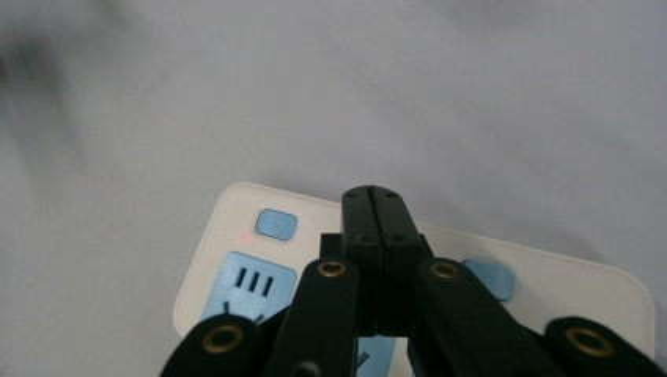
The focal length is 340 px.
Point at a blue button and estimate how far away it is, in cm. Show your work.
Location: (277, 222)
Edges: (272, 238), (280, 211)
Size in the image = √((280 − 272)² + (238 − 211)²) = 28 px
True size ≈ 1.2 cm
Distance = focal length × true size ÷ size in the image = 340 × 1.2 ÷ 28 = 14.6 cm
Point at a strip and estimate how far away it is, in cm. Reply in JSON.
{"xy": [228, 236], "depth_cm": 14.9}
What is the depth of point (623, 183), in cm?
14.7
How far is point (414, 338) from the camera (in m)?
0.07
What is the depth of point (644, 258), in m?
0.14
